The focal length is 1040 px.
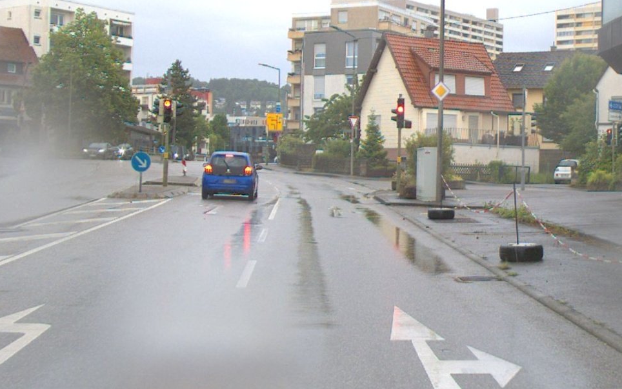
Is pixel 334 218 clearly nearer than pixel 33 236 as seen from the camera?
No

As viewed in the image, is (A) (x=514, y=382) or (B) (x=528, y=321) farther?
(B) (x=528, y=321)

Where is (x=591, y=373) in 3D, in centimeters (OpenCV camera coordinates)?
(193, 118, 706)

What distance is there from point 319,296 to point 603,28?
18.1m

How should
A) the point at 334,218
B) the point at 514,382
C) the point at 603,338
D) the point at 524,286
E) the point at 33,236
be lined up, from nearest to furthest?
the point at 514,382 < the point at 603,338 < the point at 524,286 < the point at 33,236 < the point at 334,218

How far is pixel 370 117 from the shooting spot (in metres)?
71.9

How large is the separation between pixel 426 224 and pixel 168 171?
19.1 metres

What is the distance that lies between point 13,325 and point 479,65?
2466 inches

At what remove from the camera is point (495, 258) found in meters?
14.6

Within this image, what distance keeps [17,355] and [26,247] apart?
28.0 feet

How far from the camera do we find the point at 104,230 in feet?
61.8

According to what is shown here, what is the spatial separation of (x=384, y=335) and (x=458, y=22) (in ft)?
73.1

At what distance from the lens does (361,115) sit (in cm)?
6548

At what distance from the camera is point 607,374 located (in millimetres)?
7004

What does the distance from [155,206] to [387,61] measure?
146ft

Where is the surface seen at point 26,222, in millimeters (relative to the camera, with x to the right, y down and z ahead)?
(-5390, 498, 20773)

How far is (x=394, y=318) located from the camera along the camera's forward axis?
368 inches

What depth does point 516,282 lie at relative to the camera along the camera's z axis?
1209cm

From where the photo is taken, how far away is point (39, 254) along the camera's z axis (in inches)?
579

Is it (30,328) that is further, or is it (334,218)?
(334,218)

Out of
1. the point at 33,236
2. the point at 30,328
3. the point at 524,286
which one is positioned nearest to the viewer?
the point at 30,328

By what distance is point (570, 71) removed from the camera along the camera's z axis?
73348mm

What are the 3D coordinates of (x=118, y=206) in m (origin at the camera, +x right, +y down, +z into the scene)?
(-4.66, 0.27, 26.35)
